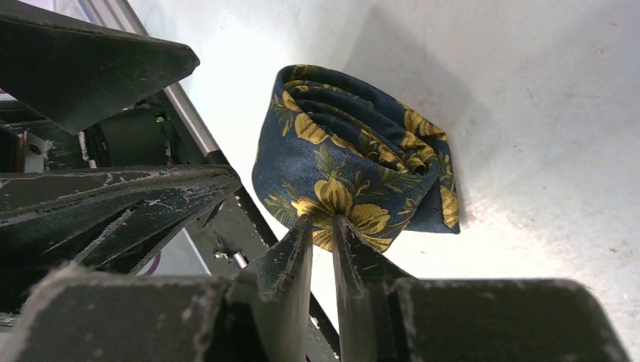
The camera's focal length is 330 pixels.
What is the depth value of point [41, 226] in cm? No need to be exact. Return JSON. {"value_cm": 10}
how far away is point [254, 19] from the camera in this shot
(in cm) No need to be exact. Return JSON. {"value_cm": 22}
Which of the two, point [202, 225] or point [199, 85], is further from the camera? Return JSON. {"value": "point [202, 225]"}
